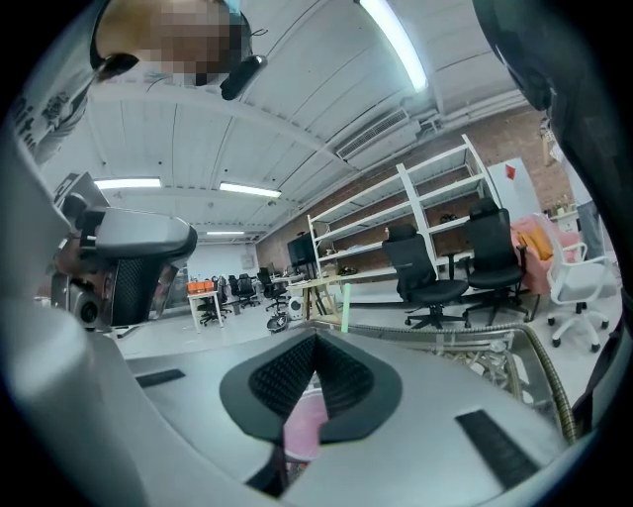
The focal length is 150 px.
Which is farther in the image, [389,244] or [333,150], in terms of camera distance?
[333,150]

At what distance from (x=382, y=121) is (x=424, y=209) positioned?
1.350m

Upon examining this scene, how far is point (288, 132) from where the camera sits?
5.048 feet

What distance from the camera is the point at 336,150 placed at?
7.023 feet

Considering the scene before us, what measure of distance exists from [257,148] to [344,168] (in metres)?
1.668

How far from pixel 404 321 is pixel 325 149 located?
246.1 cm

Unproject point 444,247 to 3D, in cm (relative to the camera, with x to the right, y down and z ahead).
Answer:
(174.2, -7.5, 166.4)

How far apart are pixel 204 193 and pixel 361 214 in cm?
299.2

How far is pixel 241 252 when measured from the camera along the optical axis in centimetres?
517.6

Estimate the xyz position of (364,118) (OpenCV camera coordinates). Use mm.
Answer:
(643, -1766, 1536)

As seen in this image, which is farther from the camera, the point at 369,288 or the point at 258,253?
the point at 258,253

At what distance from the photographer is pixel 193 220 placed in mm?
3317

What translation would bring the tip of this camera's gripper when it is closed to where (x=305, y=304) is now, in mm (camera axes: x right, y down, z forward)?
(-96, 458, 1324)

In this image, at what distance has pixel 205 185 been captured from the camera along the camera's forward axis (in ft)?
7.394

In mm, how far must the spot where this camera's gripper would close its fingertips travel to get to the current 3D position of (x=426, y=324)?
1403

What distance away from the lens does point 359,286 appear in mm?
2653

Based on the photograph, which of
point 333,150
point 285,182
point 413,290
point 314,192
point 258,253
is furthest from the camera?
point 258,253

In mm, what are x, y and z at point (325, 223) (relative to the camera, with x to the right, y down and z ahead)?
(219, -621, 3144)

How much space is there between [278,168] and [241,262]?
384.2 centimetres

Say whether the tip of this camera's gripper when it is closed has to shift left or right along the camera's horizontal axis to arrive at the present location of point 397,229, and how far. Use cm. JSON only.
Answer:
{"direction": "right", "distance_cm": 83.2}

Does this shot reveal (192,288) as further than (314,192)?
No

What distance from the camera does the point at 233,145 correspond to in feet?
5.438

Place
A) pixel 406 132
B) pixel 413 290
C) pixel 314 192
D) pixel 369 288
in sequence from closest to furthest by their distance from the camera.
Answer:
1. pixel 413 290
2. pixel 406 132
3. pixel 369 288
4. pixel 314 192

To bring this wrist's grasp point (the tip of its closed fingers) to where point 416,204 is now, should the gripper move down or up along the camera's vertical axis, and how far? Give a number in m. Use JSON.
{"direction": "up", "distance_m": 0.621}

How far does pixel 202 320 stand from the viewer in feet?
8.804

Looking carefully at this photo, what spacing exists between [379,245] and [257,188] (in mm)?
2103

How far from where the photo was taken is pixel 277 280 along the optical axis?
3717 mm
